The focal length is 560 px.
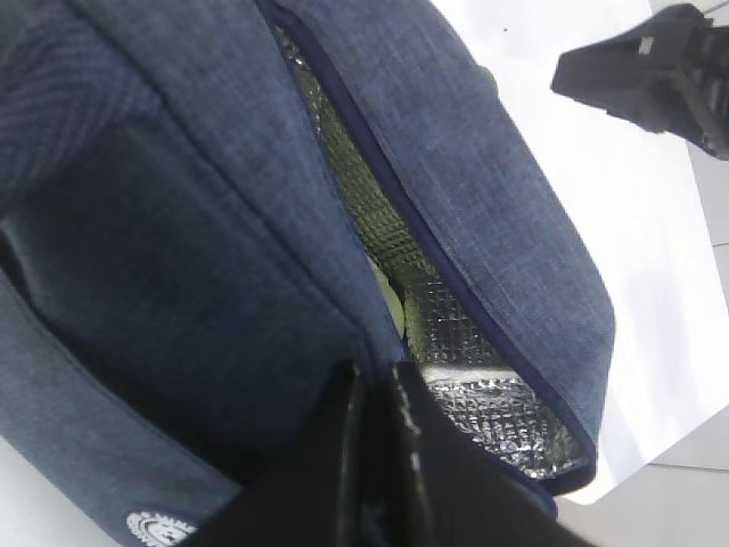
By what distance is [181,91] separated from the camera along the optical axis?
97 millimetres

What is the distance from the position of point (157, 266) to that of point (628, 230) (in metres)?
0.56

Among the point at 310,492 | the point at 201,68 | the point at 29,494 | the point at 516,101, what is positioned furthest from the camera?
the point at 516,101

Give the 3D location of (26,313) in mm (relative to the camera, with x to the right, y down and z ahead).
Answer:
(-76, 13, 127)

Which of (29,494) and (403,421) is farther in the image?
(29,494)

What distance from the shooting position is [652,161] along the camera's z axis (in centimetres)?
61.8

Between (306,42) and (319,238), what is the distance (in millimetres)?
54

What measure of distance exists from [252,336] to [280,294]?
14 mm

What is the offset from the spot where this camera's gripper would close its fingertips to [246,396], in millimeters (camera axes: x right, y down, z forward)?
(-29, -4, 4)

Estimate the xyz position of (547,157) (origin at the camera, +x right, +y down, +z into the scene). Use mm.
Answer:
(163, -86, 502)

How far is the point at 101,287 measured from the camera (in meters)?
0.12

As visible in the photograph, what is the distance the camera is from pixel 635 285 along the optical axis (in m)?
0.57

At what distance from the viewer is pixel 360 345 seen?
10.9 centimetres

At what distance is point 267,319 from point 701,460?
1.22m

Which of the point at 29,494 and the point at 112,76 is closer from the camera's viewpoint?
the point at 112,76

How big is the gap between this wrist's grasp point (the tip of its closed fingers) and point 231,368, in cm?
3.3

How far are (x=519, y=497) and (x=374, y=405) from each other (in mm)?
44

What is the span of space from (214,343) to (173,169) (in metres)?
0.04

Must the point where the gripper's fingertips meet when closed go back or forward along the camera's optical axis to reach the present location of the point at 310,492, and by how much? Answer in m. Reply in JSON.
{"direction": "back", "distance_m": 0.048}

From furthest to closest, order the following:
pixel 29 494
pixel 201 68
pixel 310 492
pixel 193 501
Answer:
pixel 29 494
pixel 193 501
pixel 201 68
pixel 310 492

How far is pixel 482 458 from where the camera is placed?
80 mm

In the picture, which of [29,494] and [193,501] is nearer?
[193,501]

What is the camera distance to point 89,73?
95 mm

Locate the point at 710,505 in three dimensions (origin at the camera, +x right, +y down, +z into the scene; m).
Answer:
(0.644, 0.467, 1.051)

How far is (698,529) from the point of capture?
41.85 inches

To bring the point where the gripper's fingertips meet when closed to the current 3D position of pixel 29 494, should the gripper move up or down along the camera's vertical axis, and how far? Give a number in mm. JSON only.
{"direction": "down", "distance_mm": 66}

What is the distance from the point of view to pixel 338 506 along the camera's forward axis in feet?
0.23
